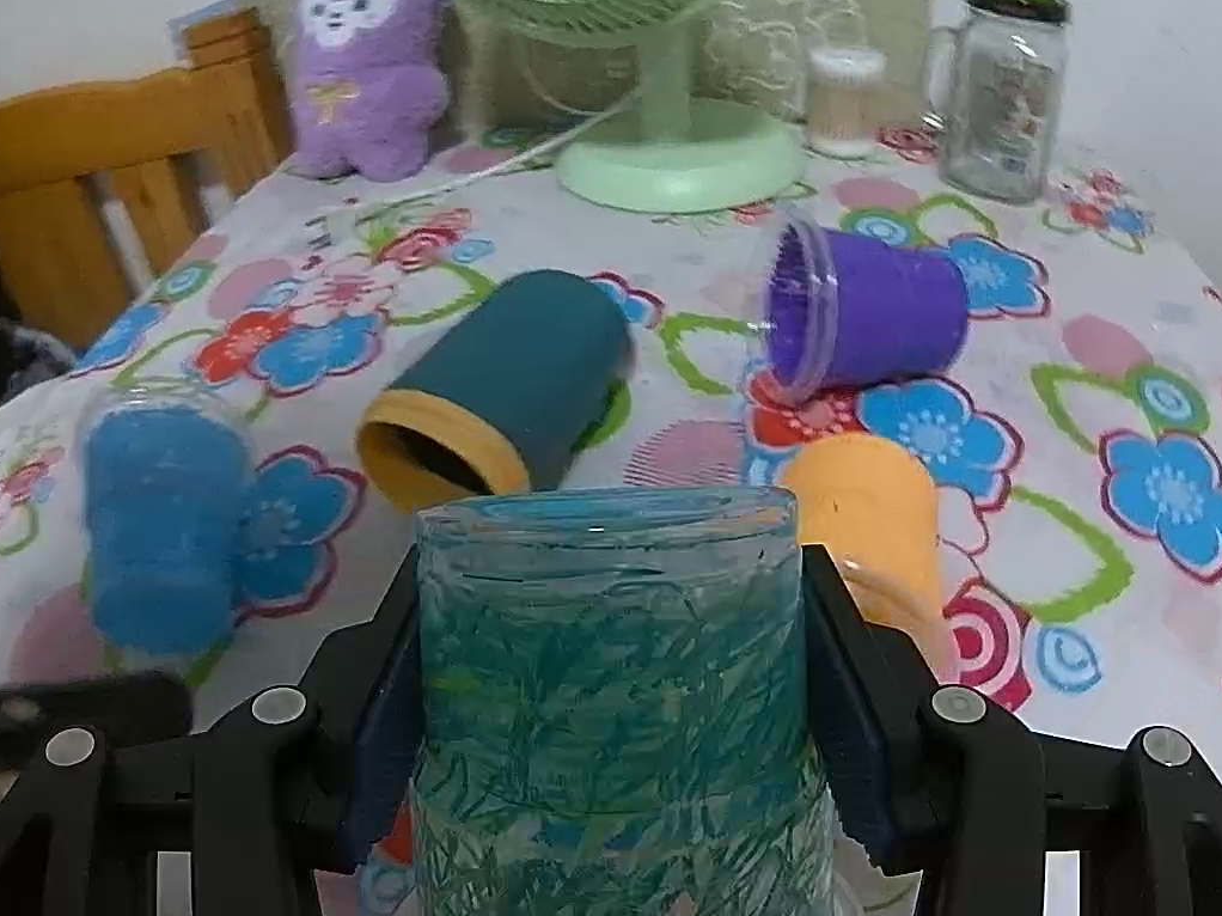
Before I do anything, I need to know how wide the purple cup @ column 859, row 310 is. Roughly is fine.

Around 6 centimetres, I'd say.

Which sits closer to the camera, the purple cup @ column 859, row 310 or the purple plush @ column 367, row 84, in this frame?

The purple cup is in front.

